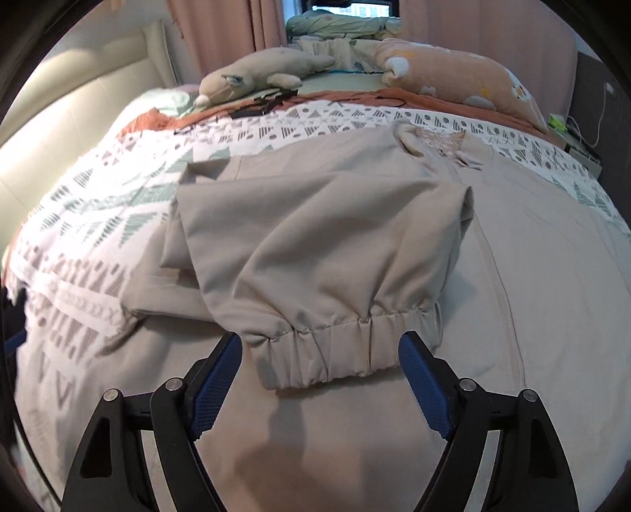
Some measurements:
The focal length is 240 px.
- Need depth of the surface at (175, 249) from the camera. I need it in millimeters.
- Around 150 mm
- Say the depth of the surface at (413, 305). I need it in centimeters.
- Around 13 cm
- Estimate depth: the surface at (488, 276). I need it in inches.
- Around 7 in
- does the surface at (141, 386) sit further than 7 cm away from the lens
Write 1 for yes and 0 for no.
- 1
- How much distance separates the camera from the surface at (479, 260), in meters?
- Around 0.19 m
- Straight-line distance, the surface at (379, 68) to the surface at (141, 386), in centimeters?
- Around 155 cm
